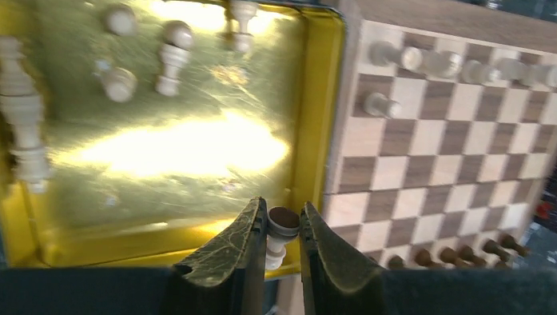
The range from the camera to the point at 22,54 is 7.0 inches.
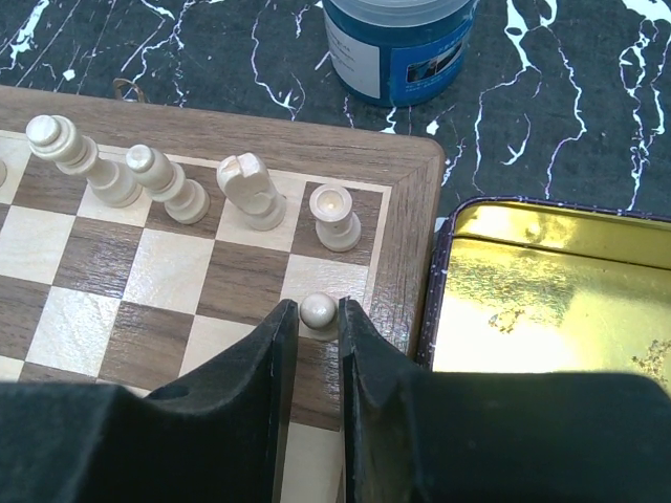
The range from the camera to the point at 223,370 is 3.4 inches.
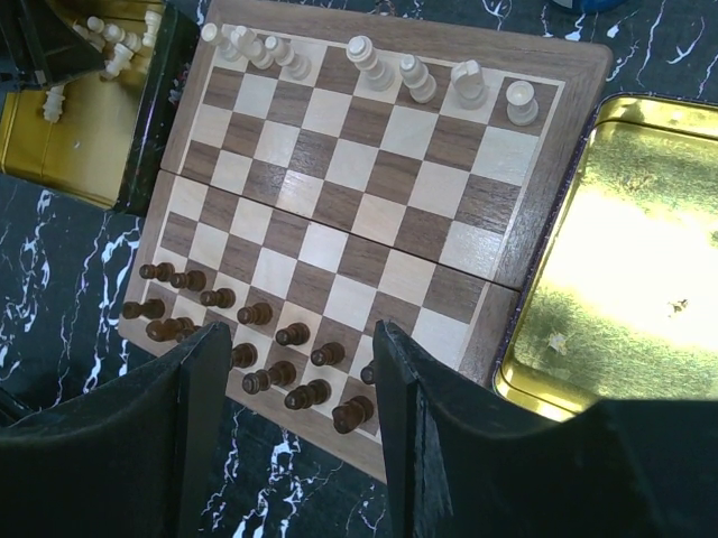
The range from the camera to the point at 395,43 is 12.6 inches.
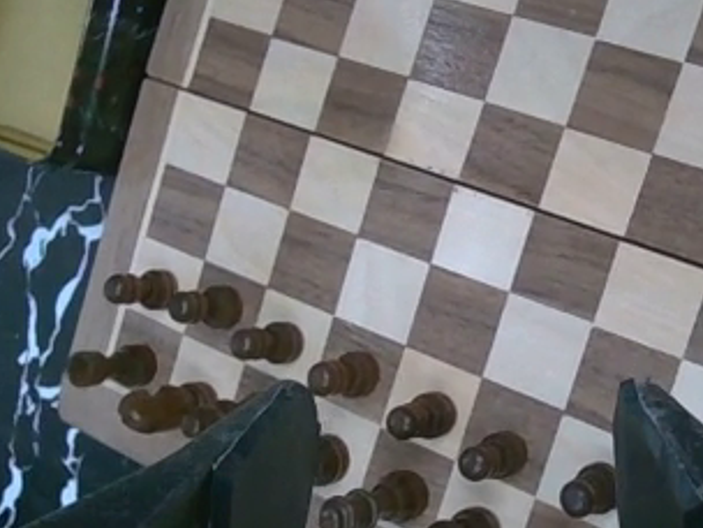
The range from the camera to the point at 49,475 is 18.4 inches.
